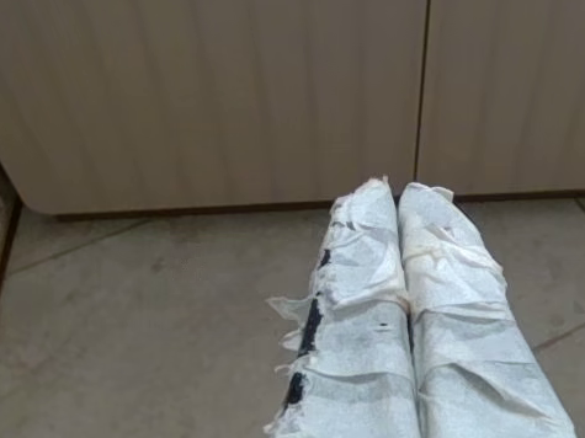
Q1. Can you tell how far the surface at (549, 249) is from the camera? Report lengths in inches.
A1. 34.7

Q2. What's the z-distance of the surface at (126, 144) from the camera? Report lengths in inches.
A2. 31.7

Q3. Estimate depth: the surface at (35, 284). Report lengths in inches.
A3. 35.5

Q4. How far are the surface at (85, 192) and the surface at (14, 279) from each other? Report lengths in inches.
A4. 5.5

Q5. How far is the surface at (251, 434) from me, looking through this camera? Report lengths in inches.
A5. 30.7

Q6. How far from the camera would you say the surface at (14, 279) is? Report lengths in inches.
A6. 35.8

